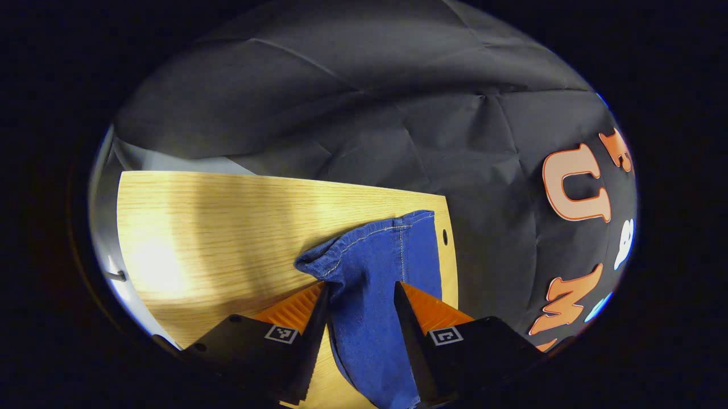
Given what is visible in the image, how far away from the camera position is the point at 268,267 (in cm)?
10.8

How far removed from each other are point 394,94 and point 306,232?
20.93 inches

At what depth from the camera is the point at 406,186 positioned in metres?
0.742

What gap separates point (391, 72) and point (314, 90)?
0.663ft

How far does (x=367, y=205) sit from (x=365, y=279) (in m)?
0.097

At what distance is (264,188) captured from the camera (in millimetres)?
119

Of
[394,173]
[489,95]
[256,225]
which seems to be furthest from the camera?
[394,173]

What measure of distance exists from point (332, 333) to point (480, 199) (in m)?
0.653

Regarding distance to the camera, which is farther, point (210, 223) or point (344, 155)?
point (344, 155)

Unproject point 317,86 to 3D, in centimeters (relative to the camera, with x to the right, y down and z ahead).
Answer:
(-12.0, -35.3, 35.0)

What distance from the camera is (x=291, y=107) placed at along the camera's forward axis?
0.425 meters

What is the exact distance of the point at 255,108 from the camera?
0.366 metres

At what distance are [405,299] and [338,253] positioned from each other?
69 mm

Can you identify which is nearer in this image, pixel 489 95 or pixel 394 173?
pixel 489 95

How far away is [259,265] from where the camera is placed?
104 millimetres

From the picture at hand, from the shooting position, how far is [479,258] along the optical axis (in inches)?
23.04

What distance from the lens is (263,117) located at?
43.3 centimetres

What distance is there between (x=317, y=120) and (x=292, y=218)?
57.1cm

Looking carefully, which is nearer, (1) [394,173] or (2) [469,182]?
(2) [469,182]

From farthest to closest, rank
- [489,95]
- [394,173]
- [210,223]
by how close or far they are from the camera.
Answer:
[394,173]
[489,95]
[210,223]

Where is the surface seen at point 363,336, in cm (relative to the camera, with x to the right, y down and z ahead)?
(-0.1, 15.0, 14.6)

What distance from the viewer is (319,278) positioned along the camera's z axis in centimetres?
12.9

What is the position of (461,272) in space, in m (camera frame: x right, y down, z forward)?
(0.407, 0.300, 0.644)
